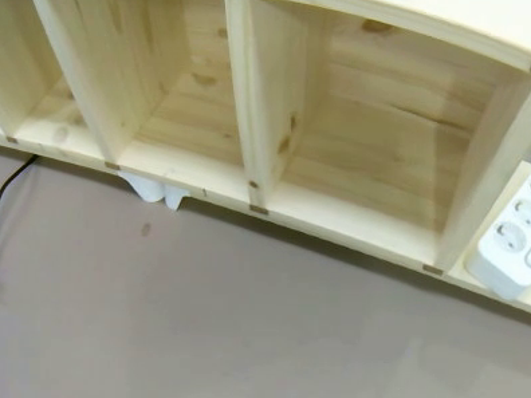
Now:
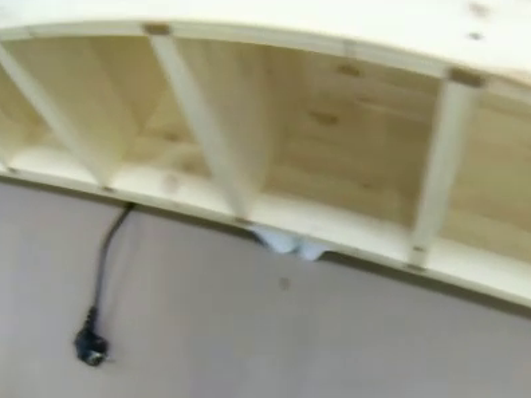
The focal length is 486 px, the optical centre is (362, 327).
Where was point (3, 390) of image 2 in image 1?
out of view
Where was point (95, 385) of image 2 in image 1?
out of view
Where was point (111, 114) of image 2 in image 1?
[21, 71]
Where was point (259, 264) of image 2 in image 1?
[129, 212]
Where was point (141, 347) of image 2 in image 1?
[17, 283]
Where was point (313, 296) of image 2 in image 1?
[171, 241]
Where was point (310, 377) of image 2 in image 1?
[156, 315]
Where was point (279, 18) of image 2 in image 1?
out of view
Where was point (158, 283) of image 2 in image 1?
[42, 226]
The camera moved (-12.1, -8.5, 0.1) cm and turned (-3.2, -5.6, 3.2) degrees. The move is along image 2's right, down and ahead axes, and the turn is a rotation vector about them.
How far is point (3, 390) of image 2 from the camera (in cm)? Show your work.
Match in image 1: out of view, so can't triangulate
Depth ≈ 50.7 cm
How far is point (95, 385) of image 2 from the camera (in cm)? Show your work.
Match in image 1: out of view, so can't triangulate
Depth ≈ 51.3 cm
